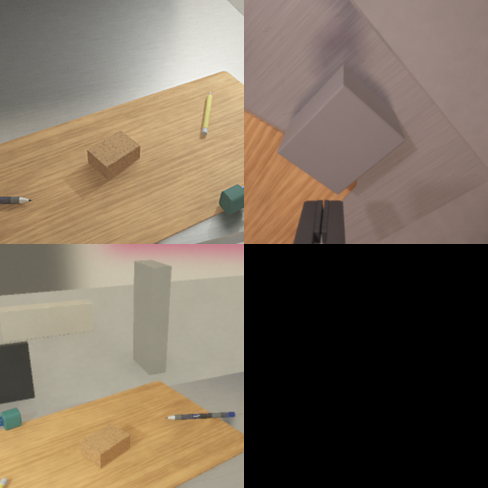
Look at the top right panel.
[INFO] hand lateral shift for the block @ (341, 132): right 0.3 in
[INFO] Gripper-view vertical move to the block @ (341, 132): up
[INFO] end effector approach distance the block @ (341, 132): 1.9 in
